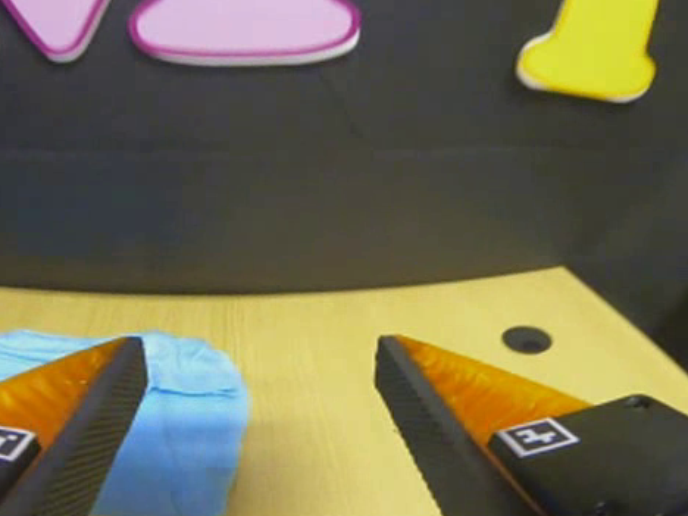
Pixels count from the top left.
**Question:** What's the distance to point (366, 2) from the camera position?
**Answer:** Around 11.6 inches.

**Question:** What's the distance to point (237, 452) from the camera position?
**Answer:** Around 12.9 inches.

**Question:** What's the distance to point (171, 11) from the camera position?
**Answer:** Around 10.1 inches.

